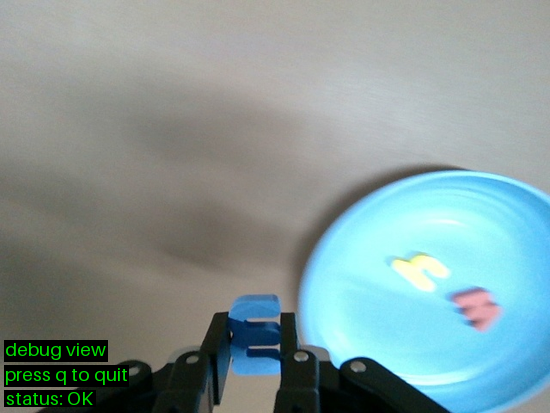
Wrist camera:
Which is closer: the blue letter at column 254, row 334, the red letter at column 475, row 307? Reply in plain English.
The blue letter is closer.
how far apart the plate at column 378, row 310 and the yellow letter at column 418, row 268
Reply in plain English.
It's about 0.045 m.
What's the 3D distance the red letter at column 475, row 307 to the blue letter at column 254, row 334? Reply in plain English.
Straight line: 0.186 m.
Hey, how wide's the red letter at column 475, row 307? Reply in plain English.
roughly 0.024 m
